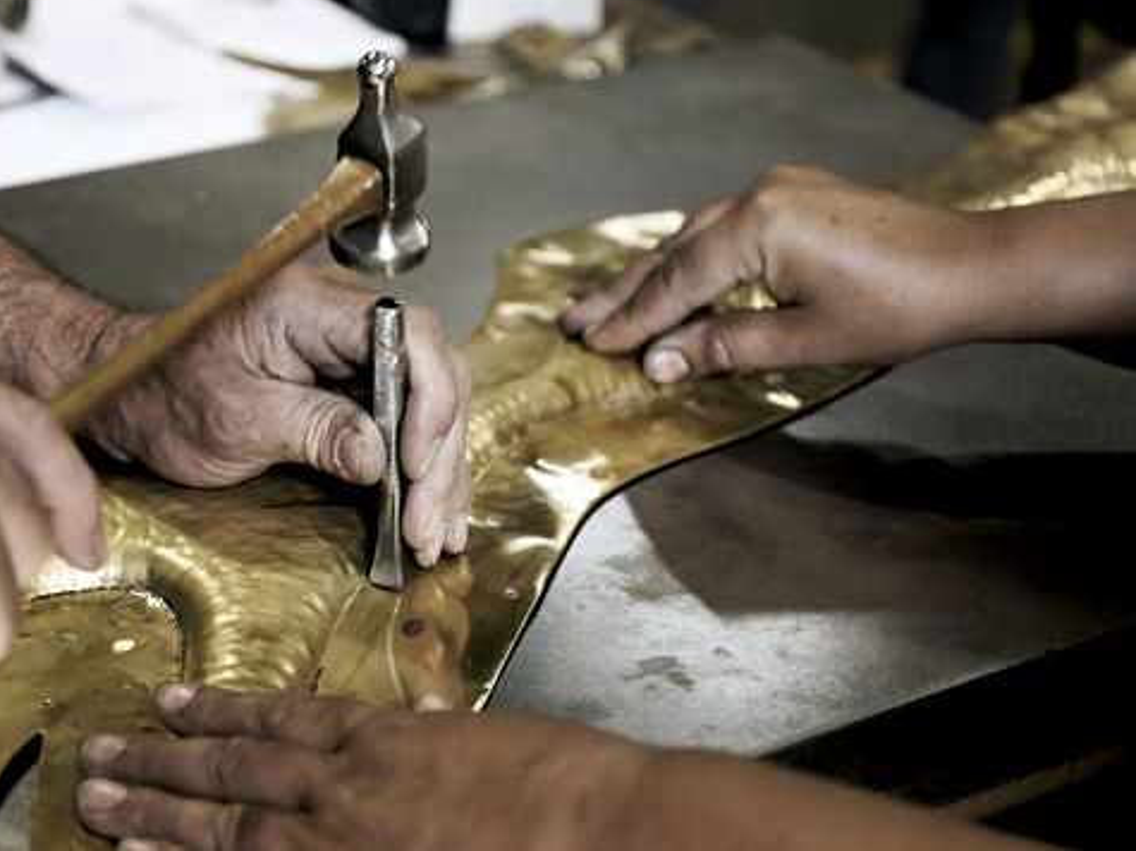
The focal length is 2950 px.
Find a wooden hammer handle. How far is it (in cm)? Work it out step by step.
Position in the image: (228, 285)
Opposite edges: (58, 419), (376, 170)
Span in the image = √((376 − 58)² + (419 − 170)²) = 404 px
True span ≈ 15.0 cm
Distance = focal length × true span ÷ span in the image = 2950 × 15.0 ÷ 404 = 109.5 cm
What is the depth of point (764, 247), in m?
1.304
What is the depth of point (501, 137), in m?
1.549
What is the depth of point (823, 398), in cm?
131.5
